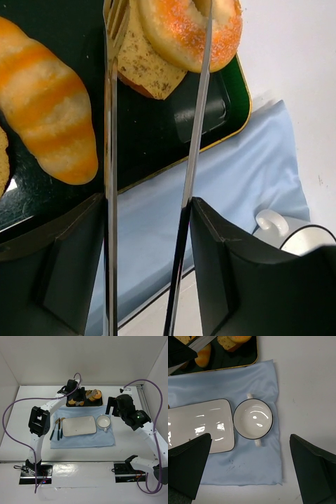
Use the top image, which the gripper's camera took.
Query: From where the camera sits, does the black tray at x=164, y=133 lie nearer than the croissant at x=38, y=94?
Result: Nope
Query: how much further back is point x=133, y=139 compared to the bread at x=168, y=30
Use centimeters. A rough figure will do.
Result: Around 4 centimetres
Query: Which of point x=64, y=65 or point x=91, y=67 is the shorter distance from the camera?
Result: Point x=64, y=65
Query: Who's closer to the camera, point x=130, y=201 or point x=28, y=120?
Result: Point x=28, y=120
